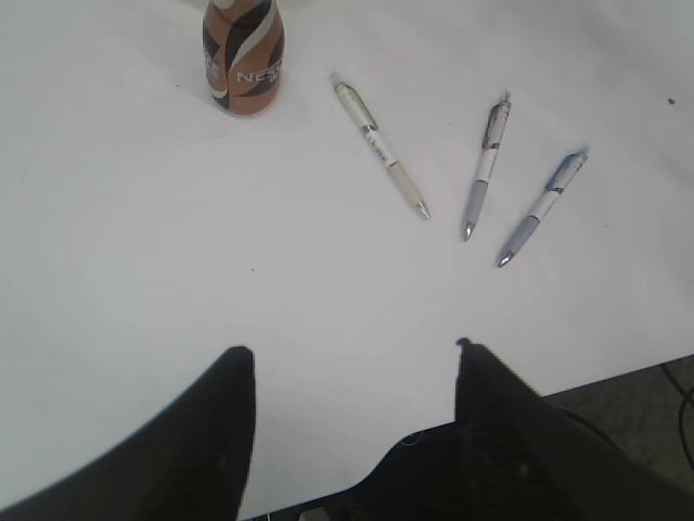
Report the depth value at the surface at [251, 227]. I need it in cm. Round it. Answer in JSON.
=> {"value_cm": 42}
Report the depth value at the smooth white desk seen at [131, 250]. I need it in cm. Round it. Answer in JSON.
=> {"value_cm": 40}
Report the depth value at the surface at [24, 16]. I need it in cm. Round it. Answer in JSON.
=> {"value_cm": 42}
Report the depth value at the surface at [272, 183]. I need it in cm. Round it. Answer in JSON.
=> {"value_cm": 43}
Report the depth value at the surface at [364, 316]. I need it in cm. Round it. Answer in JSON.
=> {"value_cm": 42}
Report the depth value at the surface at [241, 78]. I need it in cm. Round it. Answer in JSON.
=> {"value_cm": 38}
